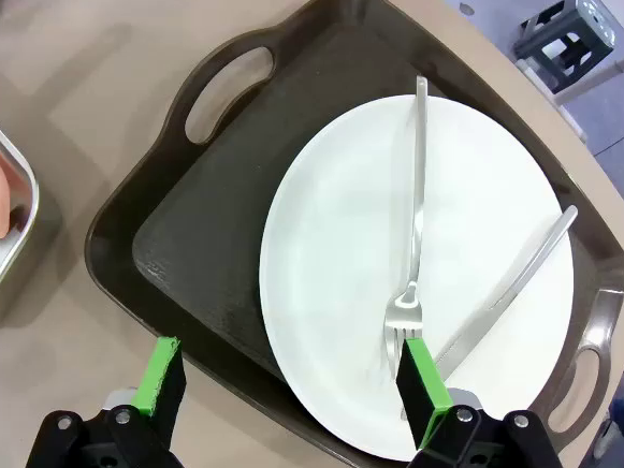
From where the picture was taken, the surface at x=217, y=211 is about 9 inches away.
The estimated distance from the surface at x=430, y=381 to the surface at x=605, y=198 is 14 inches.
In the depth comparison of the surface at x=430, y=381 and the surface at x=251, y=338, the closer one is the surface at x=430, y=381.
